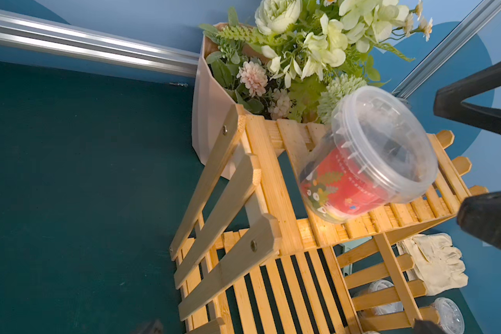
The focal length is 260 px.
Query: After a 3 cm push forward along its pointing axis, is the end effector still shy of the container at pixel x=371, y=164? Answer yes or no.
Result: Yes.
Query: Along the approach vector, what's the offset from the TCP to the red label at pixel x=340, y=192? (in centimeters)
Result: 6.9 cm.
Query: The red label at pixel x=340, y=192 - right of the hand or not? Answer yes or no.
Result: Yes.
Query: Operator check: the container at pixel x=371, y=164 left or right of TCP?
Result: Right.
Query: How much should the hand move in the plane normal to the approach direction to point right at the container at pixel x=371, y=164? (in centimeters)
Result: Right by 4.1 cm, then up by 3.6 cm.
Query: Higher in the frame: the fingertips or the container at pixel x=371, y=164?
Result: The container at pixel x=371, y=164.
